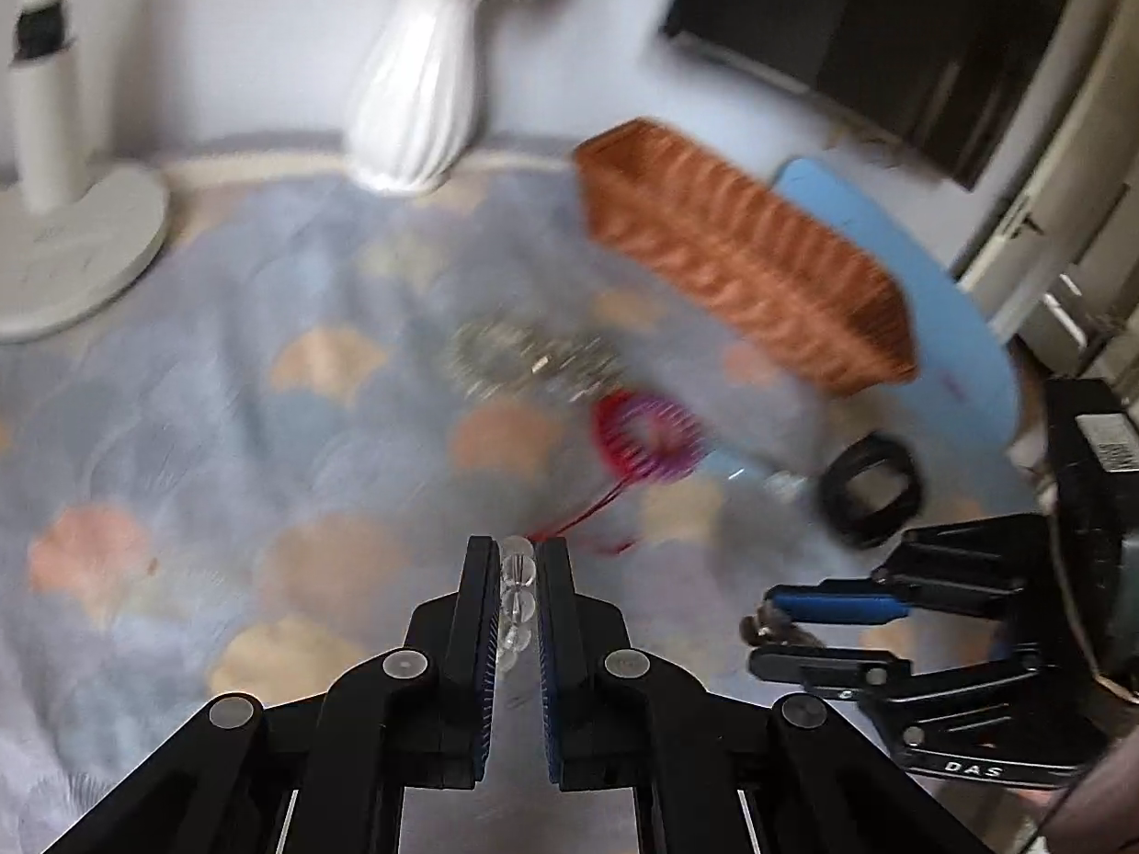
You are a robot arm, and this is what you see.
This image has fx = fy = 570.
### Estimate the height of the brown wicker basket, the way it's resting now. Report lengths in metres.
It's 0.065 m tall.

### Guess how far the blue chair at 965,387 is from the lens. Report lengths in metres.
0.505 m or so.

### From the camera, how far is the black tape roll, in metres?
Approximately 0.283 m.

